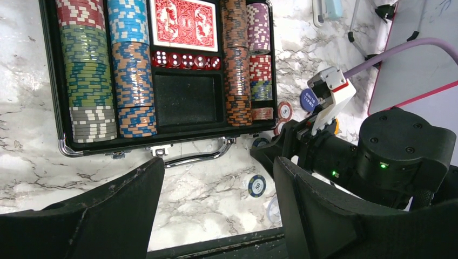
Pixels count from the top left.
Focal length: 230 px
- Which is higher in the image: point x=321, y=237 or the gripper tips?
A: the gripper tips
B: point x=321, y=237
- A: the gripper tips
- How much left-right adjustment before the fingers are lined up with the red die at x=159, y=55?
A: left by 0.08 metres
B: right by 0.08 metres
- A: left by 0.08 metres
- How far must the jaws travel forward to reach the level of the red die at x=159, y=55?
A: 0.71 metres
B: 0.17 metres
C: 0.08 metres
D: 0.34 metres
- B: 0.17 metres
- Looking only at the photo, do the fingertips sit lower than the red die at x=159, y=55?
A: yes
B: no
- A: yes
